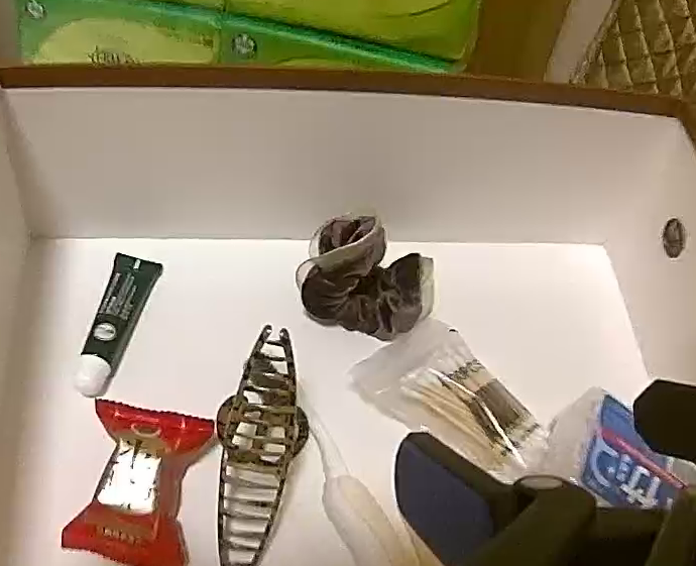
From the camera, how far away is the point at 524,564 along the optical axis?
0.268 ft

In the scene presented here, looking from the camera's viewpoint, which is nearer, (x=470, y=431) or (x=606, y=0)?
(x=470, y=431)

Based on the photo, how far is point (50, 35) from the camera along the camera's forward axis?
1.334 feet

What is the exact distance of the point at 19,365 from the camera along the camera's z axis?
1.068ft

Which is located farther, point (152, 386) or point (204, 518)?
point (152, 386)

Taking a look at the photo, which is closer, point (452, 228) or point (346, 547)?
point (346, 547)

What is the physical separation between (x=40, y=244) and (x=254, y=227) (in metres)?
0.114

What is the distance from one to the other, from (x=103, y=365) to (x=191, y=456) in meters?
0.062

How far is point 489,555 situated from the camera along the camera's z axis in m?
0.084

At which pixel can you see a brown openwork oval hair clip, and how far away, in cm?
(257,445), 30.6 cm

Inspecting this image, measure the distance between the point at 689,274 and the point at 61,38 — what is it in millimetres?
375

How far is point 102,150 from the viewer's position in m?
0.333

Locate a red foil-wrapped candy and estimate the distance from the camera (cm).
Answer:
(134,488), 28.1 cm

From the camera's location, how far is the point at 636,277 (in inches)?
16.01

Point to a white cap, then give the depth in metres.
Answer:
(92,376), 0.325 metres

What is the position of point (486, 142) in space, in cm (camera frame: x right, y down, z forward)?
(6.9, -6.7, 36.0)

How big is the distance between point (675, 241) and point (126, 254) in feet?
0.946

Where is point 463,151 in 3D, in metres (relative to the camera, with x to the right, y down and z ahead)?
(0.058, -0.063, 0.362)

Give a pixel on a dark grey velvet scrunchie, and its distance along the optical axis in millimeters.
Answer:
[363, 273], 350 millimeters

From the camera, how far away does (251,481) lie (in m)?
0.305

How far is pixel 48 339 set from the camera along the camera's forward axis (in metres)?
0.342
